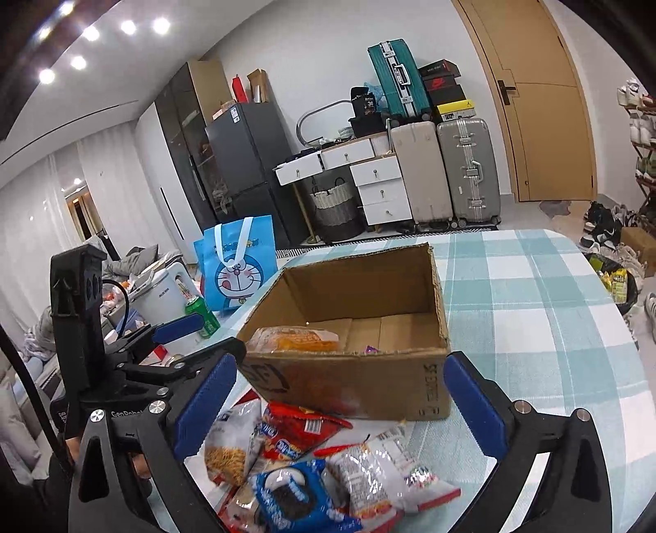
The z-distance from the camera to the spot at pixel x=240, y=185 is 247 centimetres.
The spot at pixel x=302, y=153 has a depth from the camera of 213 centimetres.
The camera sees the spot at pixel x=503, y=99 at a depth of 165 centimetres.
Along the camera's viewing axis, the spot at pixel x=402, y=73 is 129 centimetres out.
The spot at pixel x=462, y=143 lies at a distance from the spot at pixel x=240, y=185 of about 223 centimetres.
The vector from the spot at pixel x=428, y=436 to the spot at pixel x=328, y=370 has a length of 12 centimetres.
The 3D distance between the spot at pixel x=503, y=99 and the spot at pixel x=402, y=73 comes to 136 centimetres.
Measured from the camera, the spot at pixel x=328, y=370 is 19 centimetres away.
